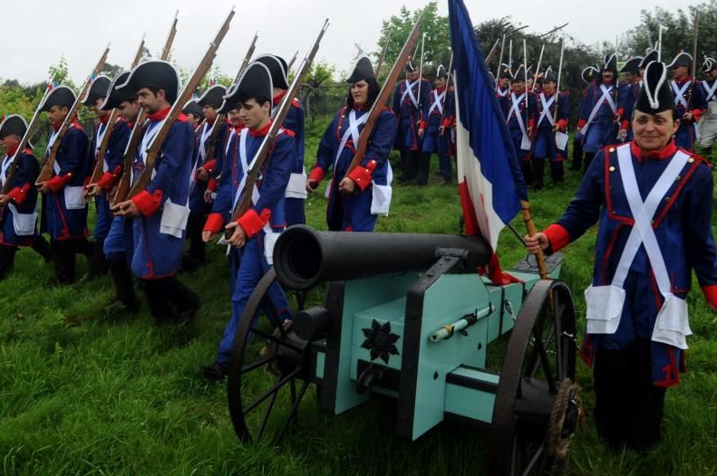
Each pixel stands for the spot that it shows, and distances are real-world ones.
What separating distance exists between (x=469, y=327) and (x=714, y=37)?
20827 millimetres

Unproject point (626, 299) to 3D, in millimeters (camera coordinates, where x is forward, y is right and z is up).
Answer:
(3161, 1317, -305)

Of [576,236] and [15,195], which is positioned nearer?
[576,236]

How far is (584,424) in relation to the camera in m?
3.51

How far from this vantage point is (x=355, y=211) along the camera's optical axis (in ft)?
18.2

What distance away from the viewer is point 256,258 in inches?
174

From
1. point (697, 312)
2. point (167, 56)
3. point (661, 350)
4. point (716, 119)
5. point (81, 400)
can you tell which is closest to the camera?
point (661, 350)

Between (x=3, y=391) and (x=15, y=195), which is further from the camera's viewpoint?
(x=15, y=195)

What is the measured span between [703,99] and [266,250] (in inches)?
359

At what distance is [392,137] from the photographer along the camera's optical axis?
5486 mm

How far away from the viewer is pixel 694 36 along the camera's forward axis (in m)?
9.38

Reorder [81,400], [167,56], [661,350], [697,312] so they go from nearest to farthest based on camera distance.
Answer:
[661,350]
[81,400]
[697,312]
[167,56]

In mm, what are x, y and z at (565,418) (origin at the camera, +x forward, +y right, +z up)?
(2643, 853, -746)

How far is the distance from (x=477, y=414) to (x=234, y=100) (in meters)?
2.87

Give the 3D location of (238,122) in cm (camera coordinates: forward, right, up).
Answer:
(541, -99, 96)

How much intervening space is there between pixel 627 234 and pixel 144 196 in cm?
334

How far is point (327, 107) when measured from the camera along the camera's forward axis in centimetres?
2317

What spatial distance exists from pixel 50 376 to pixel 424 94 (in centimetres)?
1065

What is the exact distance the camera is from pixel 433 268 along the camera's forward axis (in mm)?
2804

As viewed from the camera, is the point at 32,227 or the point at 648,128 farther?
the point at 32,227

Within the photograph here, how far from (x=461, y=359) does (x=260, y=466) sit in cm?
108

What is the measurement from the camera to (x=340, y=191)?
5.54m

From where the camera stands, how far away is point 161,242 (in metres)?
4.93
